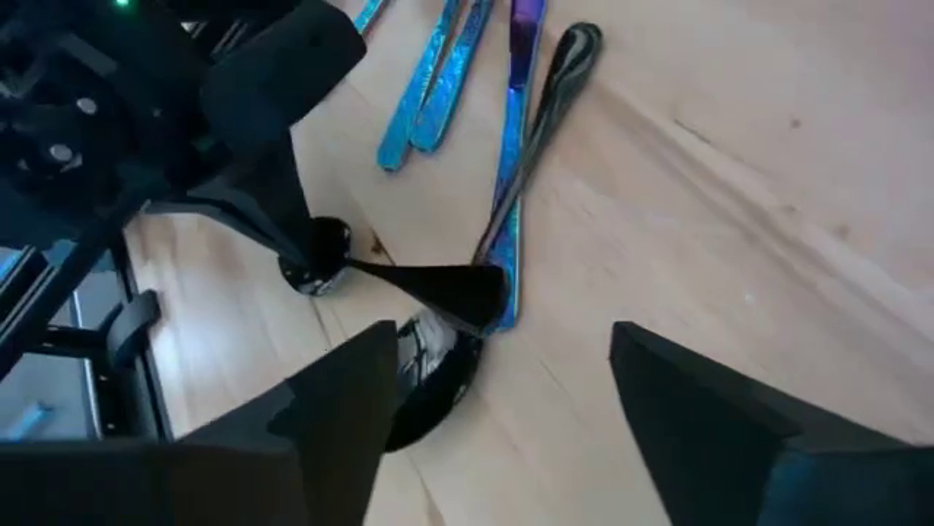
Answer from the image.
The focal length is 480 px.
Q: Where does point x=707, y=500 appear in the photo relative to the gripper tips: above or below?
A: In the photo, point x=707, y=500 is below the gripper tips.
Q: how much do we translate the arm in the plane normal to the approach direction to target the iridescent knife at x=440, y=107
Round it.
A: Move the gripper 2 centimeters to the left and 4 centimeters up.
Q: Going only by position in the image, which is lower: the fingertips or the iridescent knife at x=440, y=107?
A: In the image, the fingertips appear lower than the iridescent knife at x=440, y=107.
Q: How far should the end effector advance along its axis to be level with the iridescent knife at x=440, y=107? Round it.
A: 16 centimeters forward.
